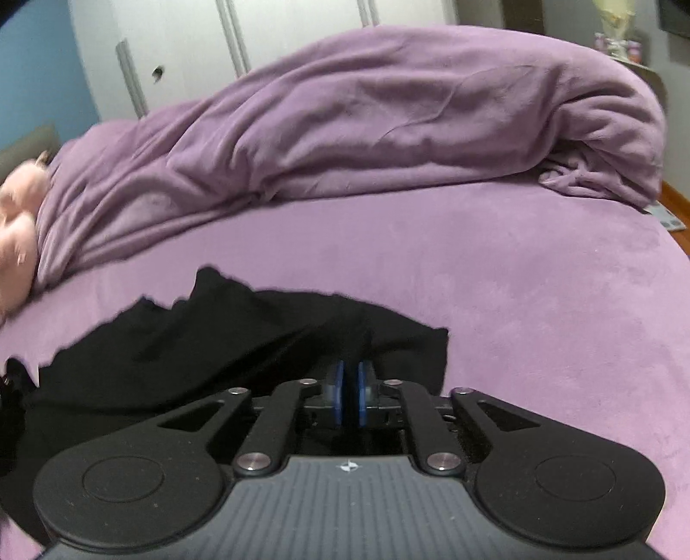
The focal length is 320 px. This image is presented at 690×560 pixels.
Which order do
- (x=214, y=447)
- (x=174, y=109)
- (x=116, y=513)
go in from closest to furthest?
1. (x=116, y=513)
2. (x=214, y=447)
3. (x=174, y=109)

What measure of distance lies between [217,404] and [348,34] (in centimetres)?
53.3

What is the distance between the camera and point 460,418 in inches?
3.12

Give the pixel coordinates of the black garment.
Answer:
[216,345]

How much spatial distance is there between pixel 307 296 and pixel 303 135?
263mm

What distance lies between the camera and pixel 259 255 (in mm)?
344

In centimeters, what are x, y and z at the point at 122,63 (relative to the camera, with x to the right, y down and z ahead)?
(-155.9, -157.5, 133.7)

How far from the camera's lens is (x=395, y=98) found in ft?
1.162

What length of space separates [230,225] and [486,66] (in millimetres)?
406

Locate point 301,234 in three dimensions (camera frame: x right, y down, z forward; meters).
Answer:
(-0.055, -0.066, 0.357)

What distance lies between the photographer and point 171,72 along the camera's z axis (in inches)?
57.85

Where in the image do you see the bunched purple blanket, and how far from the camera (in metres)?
(388, 120), 0.365 metres

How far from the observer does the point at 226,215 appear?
1.514 feet

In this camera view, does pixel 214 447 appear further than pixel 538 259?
No

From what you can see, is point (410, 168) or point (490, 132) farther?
point (410, 168)

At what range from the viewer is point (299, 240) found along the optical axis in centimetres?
34.7

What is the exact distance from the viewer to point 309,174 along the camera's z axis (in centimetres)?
40.8

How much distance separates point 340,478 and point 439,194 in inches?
14.04

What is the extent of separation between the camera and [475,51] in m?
0.298
